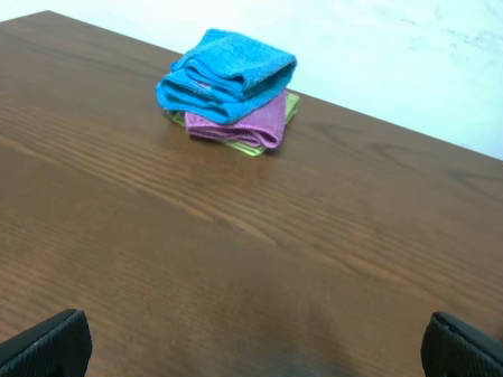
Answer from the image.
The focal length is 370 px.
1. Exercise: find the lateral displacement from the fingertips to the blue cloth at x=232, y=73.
Left: 2.3 centimetres.
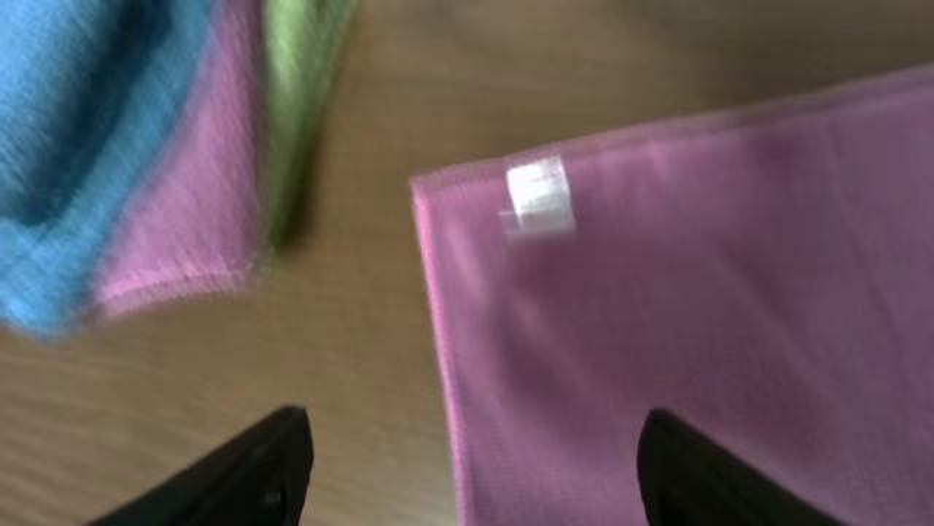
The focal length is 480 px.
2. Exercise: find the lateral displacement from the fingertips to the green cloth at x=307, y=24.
Left: 7.1 centimetres.
